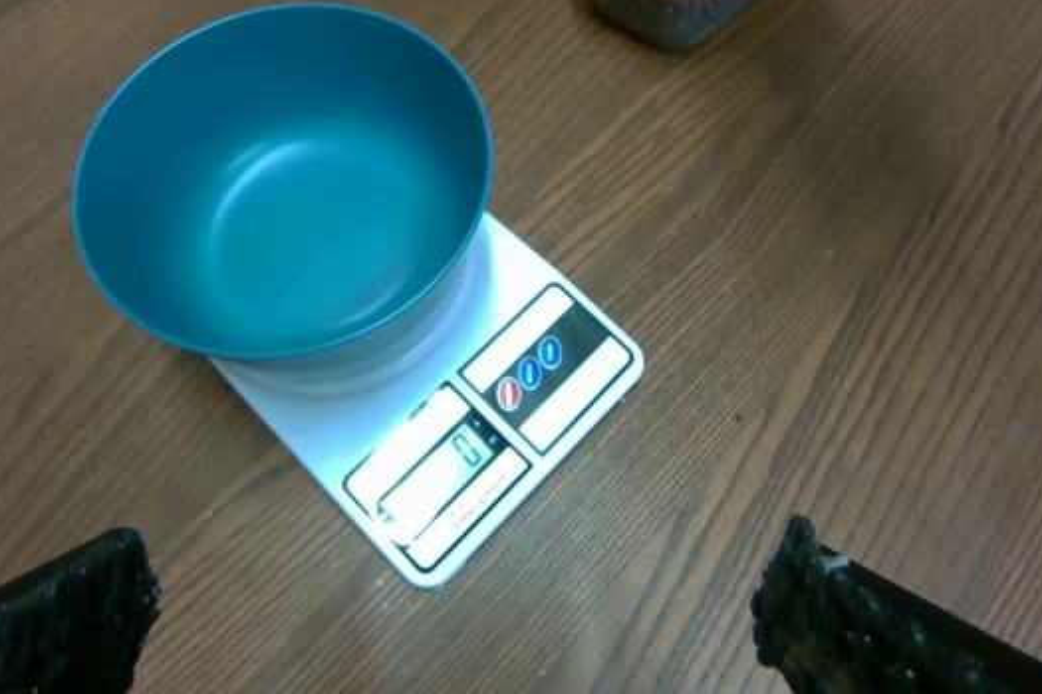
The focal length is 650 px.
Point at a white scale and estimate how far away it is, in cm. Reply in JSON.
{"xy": [433, 423], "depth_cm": 29.6}
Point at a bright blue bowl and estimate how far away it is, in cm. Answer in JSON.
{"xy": [282, 181], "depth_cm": 32.3}
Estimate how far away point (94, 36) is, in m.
0.424
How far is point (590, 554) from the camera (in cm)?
29.1
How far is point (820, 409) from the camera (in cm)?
31.2
